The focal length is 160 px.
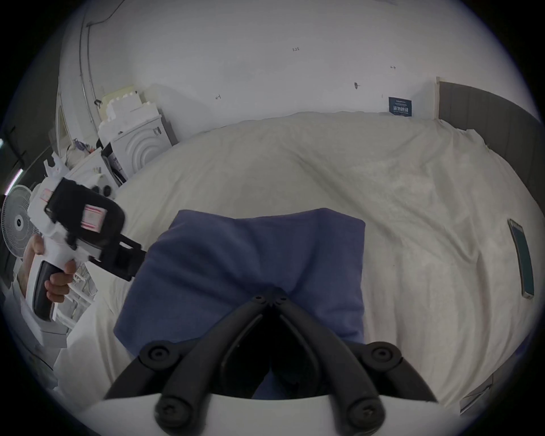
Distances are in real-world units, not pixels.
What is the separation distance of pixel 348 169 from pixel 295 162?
0.334 feet

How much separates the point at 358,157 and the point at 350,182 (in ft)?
0.320

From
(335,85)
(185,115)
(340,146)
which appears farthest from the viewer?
(185,115)

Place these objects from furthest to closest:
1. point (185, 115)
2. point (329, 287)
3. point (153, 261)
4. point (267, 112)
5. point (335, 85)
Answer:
point (185, 115)
point (267, 112)
point (335, 85)
point (153, 261)
point (329, 287)

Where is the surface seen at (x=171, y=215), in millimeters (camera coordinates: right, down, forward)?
(-194, -6, 271)

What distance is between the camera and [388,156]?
0.846 feet

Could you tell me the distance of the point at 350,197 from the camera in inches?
7.92

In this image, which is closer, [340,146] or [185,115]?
[340,146]

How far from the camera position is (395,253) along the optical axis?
0.132m

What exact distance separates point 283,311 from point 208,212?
8.43 inches

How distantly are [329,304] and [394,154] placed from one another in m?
0.336

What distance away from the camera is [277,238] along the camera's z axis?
0.428ft

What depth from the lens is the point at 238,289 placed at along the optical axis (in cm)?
11.6

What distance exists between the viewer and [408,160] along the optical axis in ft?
0.769

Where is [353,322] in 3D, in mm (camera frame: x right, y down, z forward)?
(59, 76, 93)

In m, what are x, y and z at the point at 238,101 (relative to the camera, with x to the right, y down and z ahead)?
(-0.252, -0.849, 0.960)

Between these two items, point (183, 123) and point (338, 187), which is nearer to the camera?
point (338, 187)

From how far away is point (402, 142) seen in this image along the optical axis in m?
0.298

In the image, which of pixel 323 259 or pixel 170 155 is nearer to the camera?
pixel 323 259

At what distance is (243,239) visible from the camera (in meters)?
0.135

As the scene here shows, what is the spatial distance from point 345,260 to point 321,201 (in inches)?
4.44

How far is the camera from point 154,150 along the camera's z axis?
1.061 meters

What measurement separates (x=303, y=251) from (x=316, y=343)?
2.90 inches
